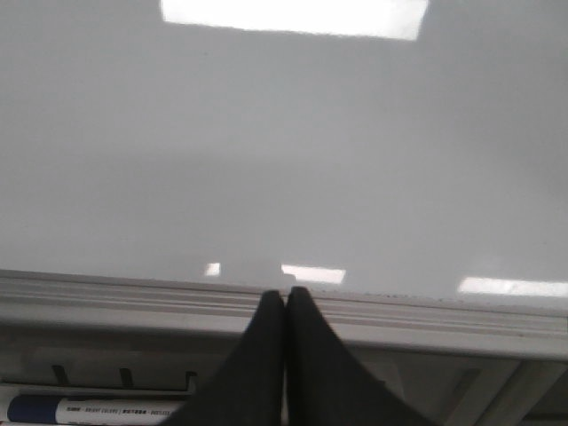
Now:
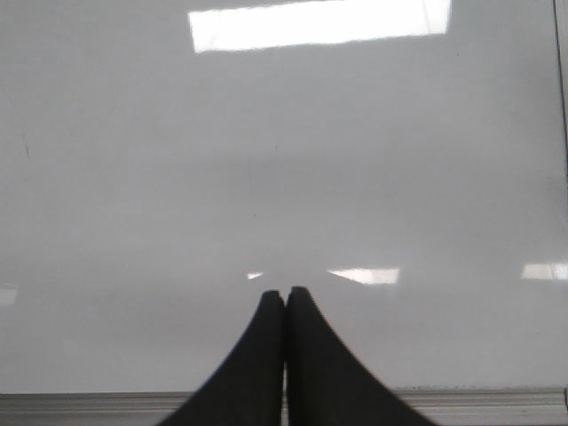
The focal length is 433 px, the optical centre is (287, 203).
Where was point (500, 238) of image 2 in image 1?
[508, 132]
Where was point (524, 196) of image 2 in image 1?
[540, 87]
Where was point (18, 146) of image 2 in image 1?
out of view
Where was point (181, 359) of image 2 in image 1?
[90, 234]
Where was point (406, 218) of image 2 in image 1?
[403, 94]
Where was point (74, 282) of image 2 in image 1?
out of view
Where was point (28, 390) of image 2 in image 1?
out of view
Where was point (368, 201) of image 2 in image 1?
[359, 67]
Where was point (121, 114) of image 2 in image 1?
out of view
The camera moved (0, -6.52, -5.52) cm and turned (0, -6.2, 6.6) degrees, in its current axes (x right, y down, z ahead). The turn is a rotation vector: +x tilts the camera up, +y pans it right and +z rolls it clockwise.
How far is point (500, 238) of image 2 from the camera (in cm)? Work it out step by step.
Same point in image 1: (508, 132)
Lens distortion: small
Without the rotation = (508, 132) rotated by (0, 6.2, -6.6) degrees = (560, 98)
Disparity in y = 98 - 238 = -140 px
Pixels from centre = 98 - 203 = -105 px
Depth = (focal length · move down - pixels from centre · move ahead) / disparity = (433 · (-6.52) - (-105) · (-5.52)) / (-140) = (-2823.16 - 579.6) / (-140) = -3402.76 / (-140) = 24.3 cm
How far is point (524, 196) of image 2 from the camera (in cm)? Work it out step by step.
Same point in image 1: (540, 87)
Lens distortion: small
Without the rotation = (540, 87) rotated by (0, 6.2, -6.6) degrees = (591, 45)
Disparity in y = 45 - 196 = -151 px
Pixels from centre = 45 - 203 = -158 px
Depth = (focal length · move down - pixels from centre · move ahead) / disparity = (433 · (-6.52) - (-158) · (-5.52)) / (-151) = (-2823.16 - 872.16) / (-151) = -3695.32 / (-151) = 24.5 cm
